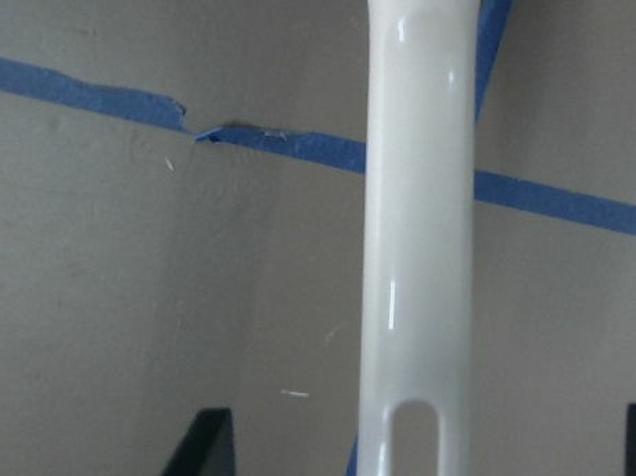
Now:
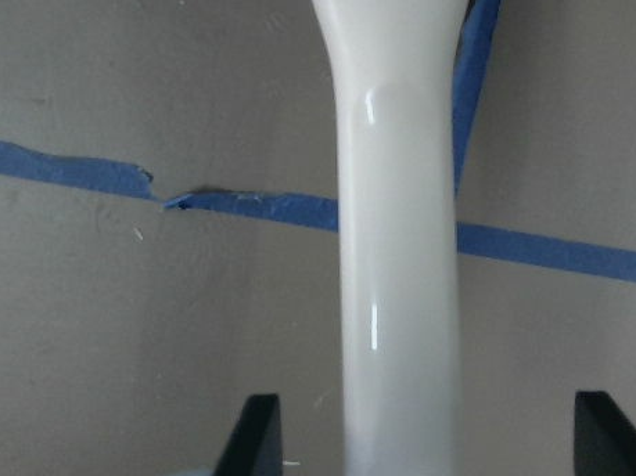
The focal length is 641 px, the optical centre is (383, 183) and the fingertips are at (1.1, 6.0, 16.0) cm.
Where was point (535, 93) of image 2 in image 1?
[551, 48]
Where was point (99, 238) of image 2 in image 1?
[132, 166]
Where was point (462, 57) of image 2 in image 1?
[484, 7]
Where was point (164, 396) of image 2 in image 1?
[184, 323]
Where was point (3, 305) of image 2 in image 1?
[37, 226]
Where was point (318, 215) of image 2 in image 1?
[338, 155]
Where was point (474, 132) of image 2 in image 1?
[492, 82]
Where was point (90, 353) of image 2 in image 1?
[117, 278]
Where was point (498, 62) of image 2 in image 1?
[518, 16]
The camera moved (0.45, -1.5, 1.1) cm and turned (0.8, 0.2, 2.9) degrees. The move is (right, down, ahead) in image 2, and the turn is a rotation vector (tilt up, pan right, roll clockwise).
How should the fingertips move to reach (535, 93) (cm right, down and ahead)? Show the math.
In image 1: (551, 48)
Lens distortion: small
Without the rotation = (551, 48) rotated by (-0.8, -0.2, -2.9) degrees = (541, 49)
Disparity in y = 49 - 93 = -44 px
Pixels from centre = 49 - 183 = -134 px
Depth = (focal length * move down - pixels from centre * move ahead) / disparity = (641 * (-1.5) - (-134) * 1.1) / (-44) = (-961.5 - (-147.4)) / (-44) = -814.1 / (-44) = 18.5 cm
Right of the camera = (x - centre x) * depth / focal length = (535 - 383) * 18.5 / 641 = 4.4 cm
Down from the camera = (y - centre y) * depth / focal length = (93 - 183) * 18.5 / 641 = -2.6 cm
From the fingertips = (right, down, depth) - fingertips = (4.4, -2.6, 18.5) - (1.1, 6.0, 16.0) = (3.3, -8.6, 2.5) cm
Would closing now pinch that exact spot? no
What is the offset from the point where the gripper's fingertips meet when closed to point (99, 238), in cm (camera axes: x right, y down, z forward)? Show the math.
In image 1: (132, 166)
Lens distortion: small
Without the rotation = (132, 166) rotated by (-0.8, -0.2, -2.9) degrees = (129, 188)
Disparity in y = 188 - 238 = -50 px
Pixels from centre = 188 - 183 = 5 px
Depth = (focal length * move down - pixels from centre * move ahead) / disparity = (641 * (-1.5) - 5 * 1.1) / (-50) = (-961.5 - 5.5) / (-50) = -967 / (-50) = 19.3 cm
Right of the camera = (x - centre x) * depth / focal length = (99 - 383) * 19.3 / 641 = -8.6 cm
Down from the camera = (y - centre y) * depth / focal length = (238 - 183) * 19.3 / 641 = 1.7 cm
From the fingertips = (right, down, depth) - fingertips = (-8.6, 1.7, 19.3) - (1.1, 6.0, 16.0) = (-9.7, -4.3, 3.3) cm
Would closing now pinch that exact spot? no
